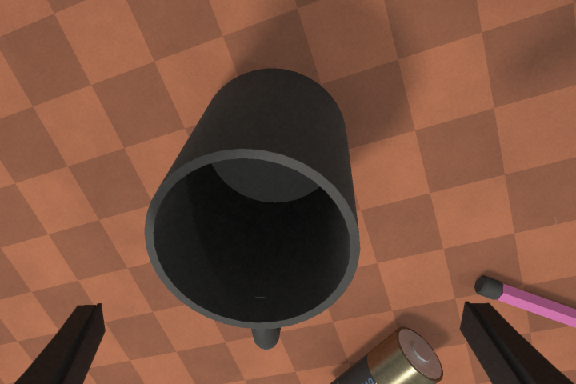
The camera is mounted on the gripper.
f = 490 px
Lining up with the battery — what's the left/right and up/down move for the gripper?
right: 6.7 cm; down: 10.0 cm
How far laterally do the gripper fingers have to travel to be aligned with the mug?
left: 0.5 cm
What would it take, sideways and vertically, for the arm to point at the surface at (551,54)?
right: 11.5 cm; up: 5.6 cm
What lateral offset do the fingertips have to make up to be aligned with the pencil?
right: 13.5 cm
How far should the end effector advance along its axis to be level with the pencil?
10.0 cm
